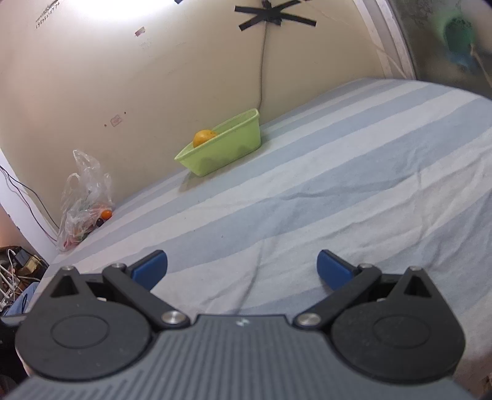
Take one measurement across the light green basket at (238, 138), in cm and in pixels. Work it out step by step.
Physical size ≈ 15.1 cm
Edge pixels: (183, 165), (258, 126)
Apparent size = √((258 − 183)² + (165 − 126)²) = 85 px
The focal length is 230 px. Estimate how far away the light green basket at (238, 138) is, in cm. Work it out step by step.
Distance from the camera = focal length × physical size / apparent size = 230 × 15.1 / 85 = 40.9 cm
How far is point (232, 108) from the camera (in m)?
0.562
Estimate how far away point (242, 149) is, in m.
0.392
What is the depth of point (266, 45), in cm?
48.0
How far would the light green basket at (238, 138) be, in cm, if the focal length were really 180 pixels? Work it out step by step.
Distance from the camera = focal length × physical size / apparent size = 180 × 15.1 / 85 = 32.0 cm
